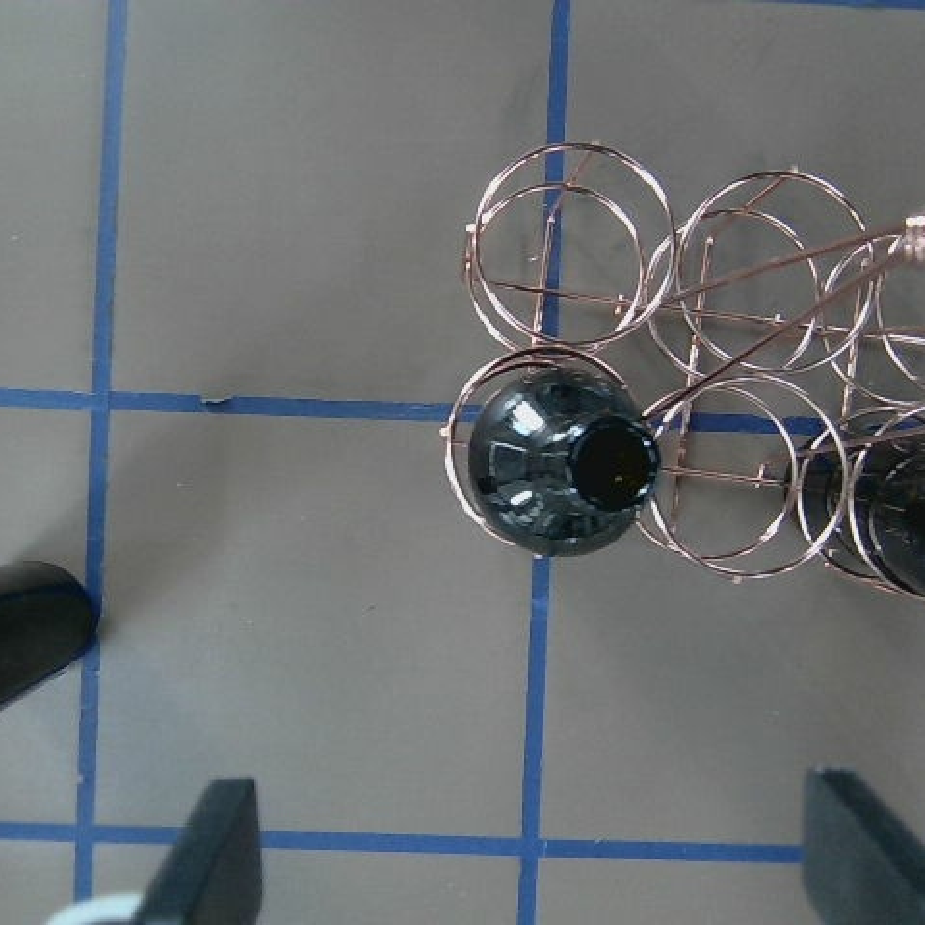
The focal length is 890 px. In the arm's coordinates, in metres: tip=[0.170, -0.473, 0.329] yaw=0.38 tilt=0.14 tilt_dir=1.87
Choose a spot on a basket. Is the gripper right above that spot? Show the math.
Basket: at (746, 291)
Where the gripper would land: (478, 595)
Offset right in the image ≈ 0.150 m
Offset up in the image ≈ 0.163 m
Image right, in the arm's axes = (cos(yaw), sin(yaw)) = (cos(0.38), sin(0.38)) = (0.929, 0.371)
Image up, in the arm's axes = (-sin(yaw), cos(yaw)) = (-0.371, 0.929)
Move = offset right · image right + offset up · image up = 0.150 · (0.929, 0.371) + 0.163 · (-0.371, 0.929) = (0.079, 0.207) m
New position = tip + move = (0.170, -0.473) + (0.079, 0.207) = (0.249, -0.266) m
Length of the move = √(0.079² + 0.207²) = 0.222 m
Lined up (within 0.02 m)? 0.222 ≥ 0.02, so no
